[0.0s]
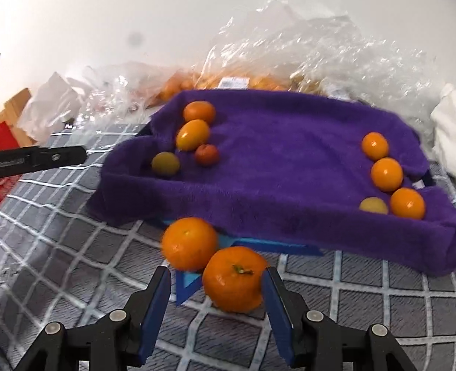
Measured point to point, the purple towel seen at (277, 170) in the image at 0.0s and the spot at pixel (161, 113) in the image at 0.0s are 6.7 inches apart.
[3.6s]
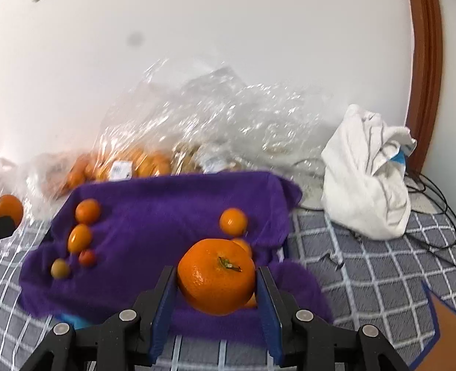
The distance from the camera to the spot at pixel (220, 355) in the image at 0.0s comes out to 4.2 inches.
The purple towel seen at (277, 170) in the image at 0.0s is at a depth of 8.7 inches.
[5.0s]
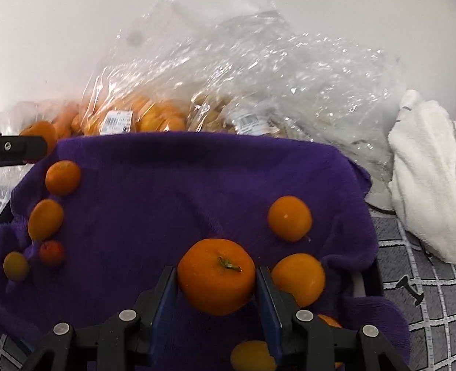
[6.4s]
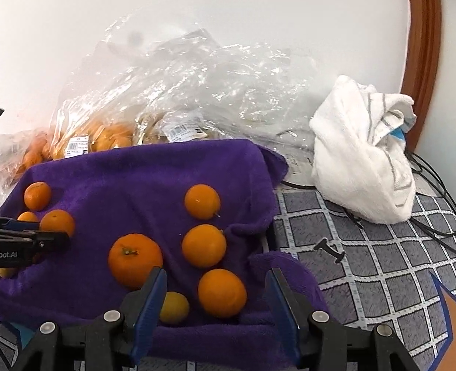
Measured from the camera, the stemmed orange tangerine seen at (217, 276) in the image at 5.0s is 3.9 inches away.
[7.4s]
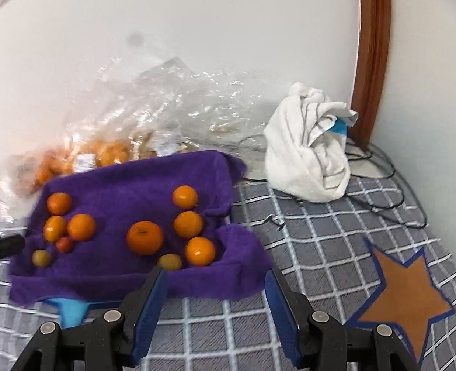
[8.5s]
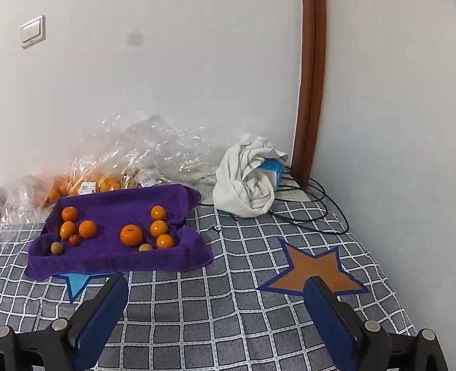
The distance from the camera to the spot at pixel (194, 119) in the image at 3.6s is 15.8 inches.
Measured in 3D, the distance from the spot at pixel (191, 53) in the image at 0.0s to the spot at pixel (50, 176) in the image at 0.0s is 14.6 inches.
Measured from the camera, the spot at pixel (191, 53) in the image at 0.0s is 17.1 inches away.
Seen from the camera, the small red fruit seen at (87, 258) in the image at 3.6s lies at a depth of 9.1 inches.
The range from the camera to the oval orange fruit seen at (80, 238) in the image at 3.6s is 9.8 inches.
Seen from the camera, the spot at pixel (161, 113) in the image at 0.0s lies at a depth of 11.2 inches.
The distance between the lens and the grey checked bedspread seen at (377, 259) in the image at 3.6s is 8.7 inches.
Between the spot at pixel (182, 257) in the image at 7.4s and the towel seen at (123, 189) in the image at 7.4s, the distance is 6.8 inches.
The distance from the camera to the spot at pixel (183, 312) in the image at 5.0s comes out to 4.8 inches.
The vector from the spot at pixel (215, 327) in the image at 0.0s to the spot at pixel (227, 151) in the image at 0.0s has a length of 7.2 inches.
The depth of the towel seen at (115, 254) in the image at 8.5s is 13.2 inches.
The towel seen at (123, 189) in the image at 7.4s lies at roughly 13.7 inches from the camera.
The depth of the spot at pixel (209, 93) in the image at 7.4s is 15.6 inches.
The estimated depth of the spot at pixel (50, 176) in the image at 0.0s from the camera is 11.0 inches.
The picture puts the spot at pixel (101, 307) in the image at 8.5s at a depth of 2.8 inches.
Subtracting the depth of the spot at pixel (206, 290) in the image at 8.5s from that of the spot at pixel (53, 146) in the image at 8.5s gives 8.7 inches.
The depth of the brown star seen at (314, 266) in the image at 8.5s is 14.4 inches.
